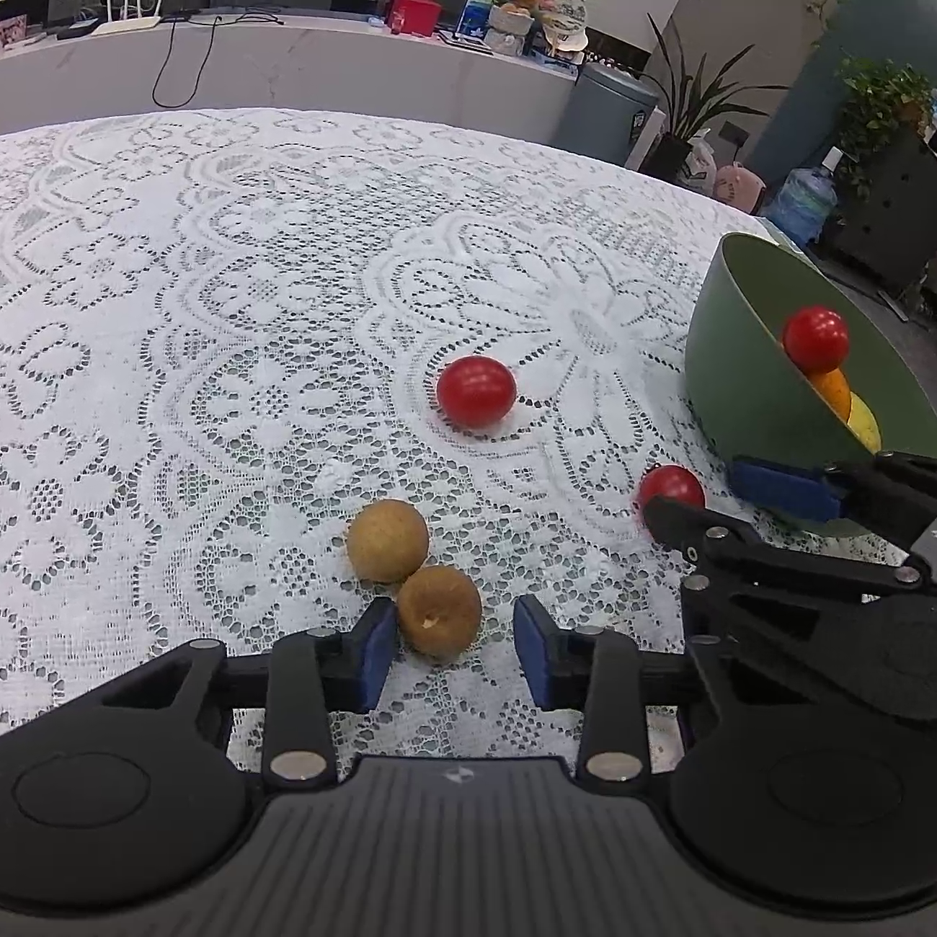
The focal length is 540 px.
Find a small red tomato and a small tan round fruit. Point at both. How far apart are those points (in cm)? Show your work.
Small red tomato: pixel (473, 388), depth ≈ 21.2 cm
Small tan round fruit: pixel (441, 610), depth ≈ 15.6 cm
Offset in the image plane ≈ 7.6 cm
Depth offset = 21.2 - 15.6 = 5.6 cm
Total distance = √(offset in the image plane² + depth offset²) = √(7.6² + 5.6²) = 9.4 cm
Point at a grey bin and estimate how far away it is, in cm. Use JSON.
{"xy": [609, 105], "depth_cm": 126.7}
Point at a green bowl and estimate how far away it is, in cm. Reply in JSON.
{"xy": [753, 404], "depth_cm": 21.7}
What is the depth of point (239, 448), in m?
0.190
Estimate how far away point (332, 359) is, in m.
0.228
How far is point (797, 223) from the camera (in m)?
1.936
